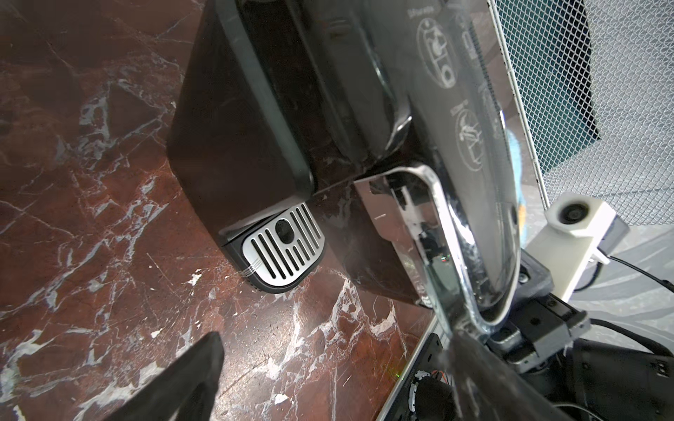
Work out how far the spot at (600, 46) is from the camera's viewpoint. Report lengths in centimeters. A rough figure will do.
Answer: ~30 centimeters
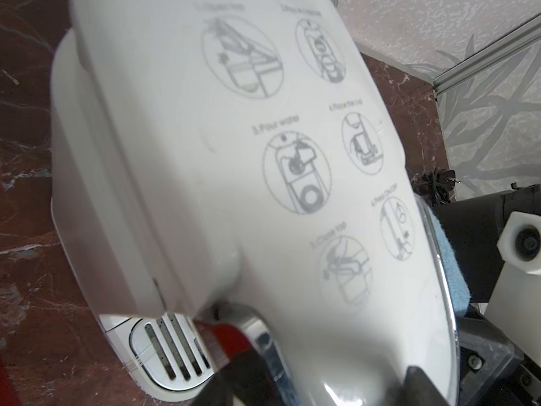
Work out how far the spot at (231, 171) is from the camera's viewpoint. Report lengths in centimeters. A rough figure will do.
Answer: ~8 centimeters
